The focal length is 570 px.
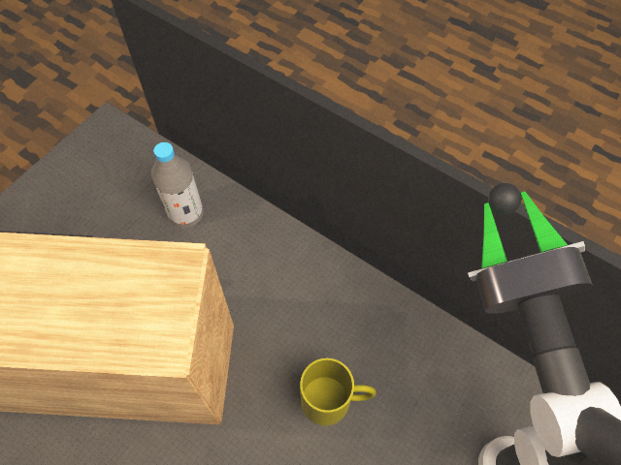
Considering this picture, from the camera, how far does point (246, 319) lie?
0.992 m

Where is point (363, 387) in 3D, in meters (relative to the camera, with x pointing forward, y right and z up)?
(0.847, 0.078, -0.229)

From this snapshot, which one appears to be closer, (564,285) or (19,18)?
(564,285)

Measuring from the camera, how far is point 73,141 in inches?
46.11

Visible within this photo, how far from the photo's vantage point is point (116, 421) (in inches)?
35.74

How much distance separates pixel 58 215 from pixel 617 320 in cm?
99.5

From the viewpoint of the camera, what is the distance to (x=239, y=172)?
1346mm

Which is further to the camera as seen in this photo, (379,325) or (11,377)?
(379,325)

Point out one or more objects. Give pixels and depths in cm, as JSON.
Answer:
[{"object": "mug", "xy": [329, 391], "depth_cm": 92.9}, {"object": "bottle", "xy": [176, 187], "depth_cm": 95.9}, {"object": "ball", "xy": [505, 199], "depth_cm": 69.6}]

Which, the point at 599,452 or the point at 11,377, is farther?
the point at 11,377

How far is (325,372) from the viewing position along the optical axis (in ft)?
2.999

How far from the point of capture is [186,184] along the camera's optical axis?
0.972 meters

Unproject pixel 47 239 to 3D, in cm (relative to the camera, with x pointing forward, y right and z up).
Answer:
(74.2, -34.2, -0.9)

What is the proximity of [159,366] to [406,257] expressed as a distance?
0.635 metres

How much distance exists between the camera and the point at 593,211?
1974mm

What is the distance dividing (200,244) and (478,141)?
63.39 inches

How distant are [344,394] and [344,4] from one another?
197.9 cm

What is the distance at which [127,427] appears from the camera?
2.965 ft
